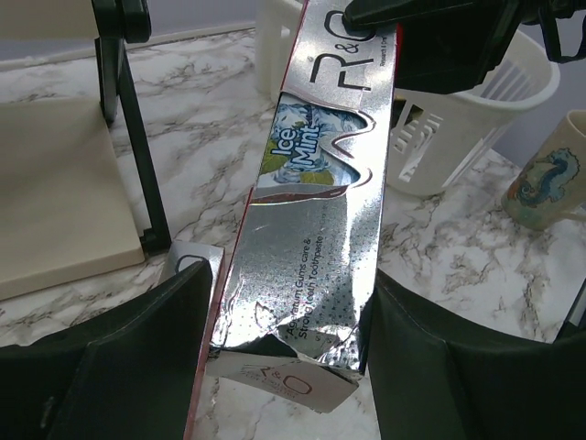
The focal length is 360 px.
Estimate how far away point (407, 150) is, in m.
0.422
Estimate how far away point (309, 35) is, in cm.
17.0
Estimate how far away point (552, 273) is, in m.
0.448
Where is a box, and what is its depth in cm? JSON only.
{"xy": [289, 338], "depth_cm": 10.4}
